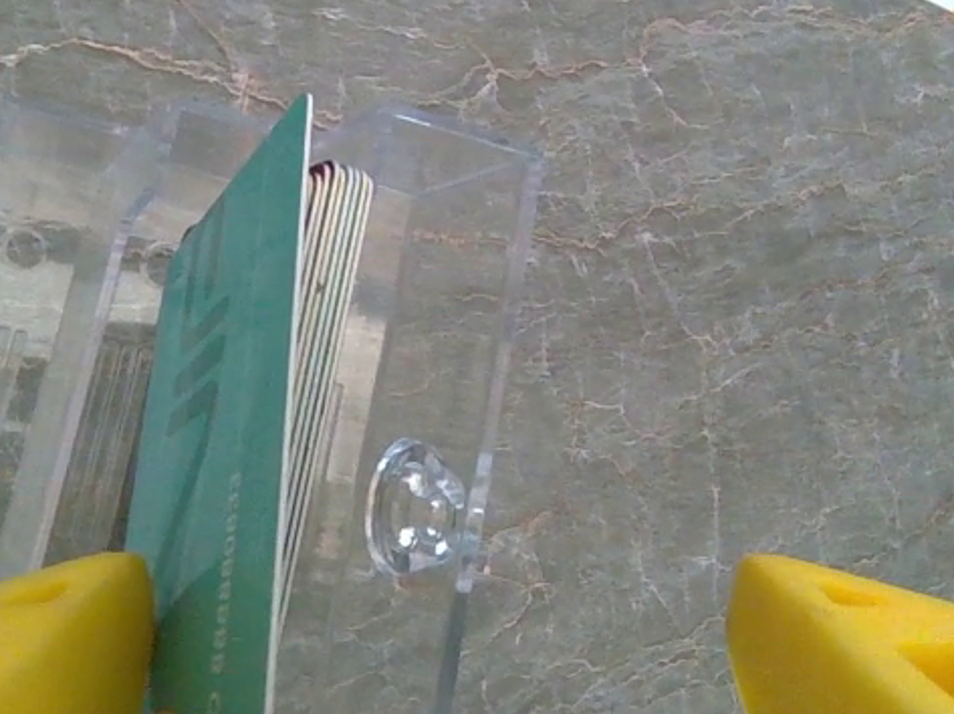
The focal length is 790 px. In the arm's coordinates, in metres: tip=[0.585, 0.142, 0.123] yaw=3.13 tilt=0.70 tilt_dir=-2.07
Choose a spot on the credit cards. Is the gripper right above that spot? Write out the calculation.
Credit cards: at (243, 485)
Where the gripper would land: (288, 504)
Error right in the image ≈ -0.024 m
Error up in the image ≈ 0.014 m
Image right, in the arm's axes = (cos(yaw), sin(yaw)) = (cos(3.13), sin(3.13)) = (-1.000, 0.012)
Image up, in the arm's axes = (-sin(yaw), cos(yaw)) = (-0.012, -1.000)
Move = error right * image right + error up * image up = -0.024 * (-1.000, 0.012) + 0.014 * (-0.012, -1.000) = (0.024, -0.014) m
New position = tip + move = (0.585, 0.142) + (0.024, -0.014) = (0.609, 0.128) m
Length of the move = sqrt(0.024^2 + (-0.014)^2) = 0.028 m
Lined up (within 0.02 m)? 0.028 >= 0.02, so no
